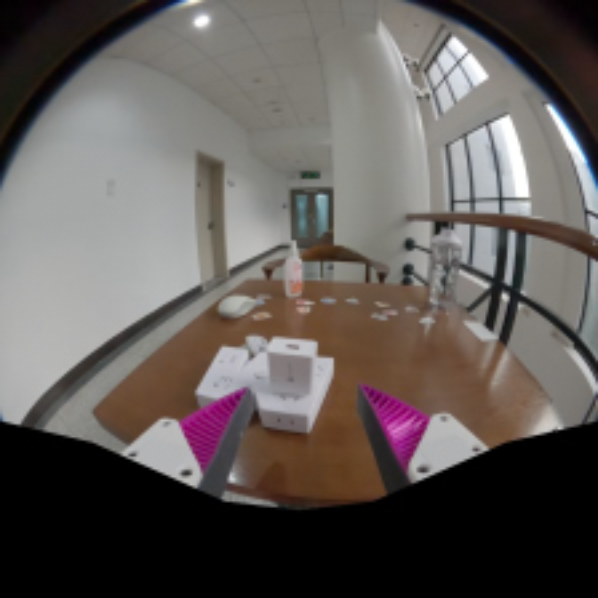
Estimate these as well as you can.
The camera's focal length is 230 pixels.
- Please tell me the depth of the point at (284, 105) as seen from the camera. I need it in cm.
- 309.2 cm
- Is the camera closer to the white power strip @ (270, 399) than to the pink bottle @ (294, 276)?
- yes
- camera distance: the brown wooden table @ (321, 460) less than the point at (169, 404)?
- yes
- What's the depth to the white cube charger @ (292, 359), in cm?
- 20.5 cm
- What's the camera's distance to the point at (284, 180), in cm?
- 697.1 cm
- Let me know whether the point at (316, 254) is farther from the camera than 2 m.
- no
